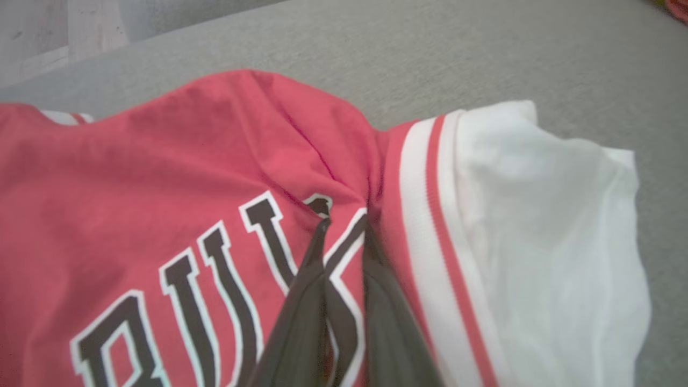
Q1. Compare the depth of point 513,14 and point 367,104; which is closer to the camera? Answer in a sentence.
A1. Between point 513,14 and point 367,104, the one closer to the camera is point 367,104.

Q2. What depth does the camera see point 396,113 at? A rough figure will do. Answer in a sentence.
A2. The camera is separated from point 396,113 by 14 cm.

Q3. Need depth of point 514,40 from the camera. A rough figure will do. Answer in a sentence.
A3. Point 514,40 appears at a camera distance of 18 cm.

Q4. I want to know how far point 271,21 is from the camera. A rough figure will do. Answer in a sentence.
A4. The picture puts point 271,21 at a depth of 18 cm.

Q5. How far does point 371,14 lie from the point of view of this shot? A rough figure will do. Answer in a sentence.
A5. The distance between the lens and point 371,14 is 18 cm.

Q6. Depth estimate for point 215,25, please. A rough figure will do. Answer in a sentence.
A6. Point 215,25 appears at a camera distance of 17 cm.

